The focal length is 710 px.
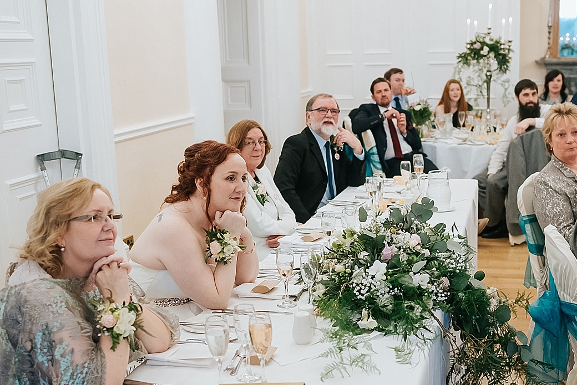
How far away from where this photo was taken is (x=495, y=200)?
20.4 feet

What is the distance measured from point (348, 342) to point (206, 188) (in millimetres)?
1014

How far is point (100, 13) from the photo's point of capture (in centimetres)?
416

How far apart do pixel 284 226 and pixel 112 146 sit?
47.5 inches

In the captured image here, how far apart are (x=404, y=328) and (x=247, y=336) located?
0.47 m

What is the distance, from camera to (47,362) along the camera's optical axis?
5.84ft

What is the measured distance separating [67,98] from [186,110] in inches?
60.7

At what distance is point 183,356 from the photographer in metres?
2.08

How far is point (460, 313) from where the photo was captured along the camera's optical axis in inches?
89.9

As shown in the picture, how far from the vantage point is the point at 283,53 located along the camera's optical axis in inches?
303

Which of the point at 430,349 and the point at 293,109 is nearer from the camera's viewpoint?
the point at 430,349

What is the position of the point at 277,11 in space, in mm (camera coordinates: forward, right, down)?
(7613, -103, -1916)

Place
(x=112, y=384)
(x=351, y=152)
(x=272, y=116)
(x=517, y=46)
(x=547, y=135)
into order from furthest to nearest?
(x=517, y=46) → (x=272, y=116) → (x=351, y=152) → (x=547, y=135) → (x=112, y=384)

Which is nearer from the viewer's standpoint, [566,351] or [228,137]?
[566,351]

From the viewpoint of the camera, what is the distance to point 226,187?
2.79 m

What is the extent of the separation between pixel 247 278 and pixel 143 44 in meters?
2.48

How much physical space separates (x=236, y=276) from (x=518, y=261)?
137 inches

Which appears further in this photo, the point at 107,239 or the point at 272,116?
the point at 272,116

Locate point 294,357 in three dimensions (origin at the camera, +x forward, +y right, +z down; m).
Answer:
(2.04, 0.02, 0.47)

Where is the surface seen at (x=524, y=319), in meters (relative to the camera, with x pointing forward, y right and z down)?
(4.29, 1.46, 0.79)

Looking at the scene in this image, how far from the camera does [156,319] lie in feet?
6.97

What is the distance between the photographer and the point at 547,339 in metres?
2.65

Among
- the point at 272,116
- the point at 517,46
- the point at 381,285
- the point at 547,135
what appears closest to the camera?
the point at 381,285
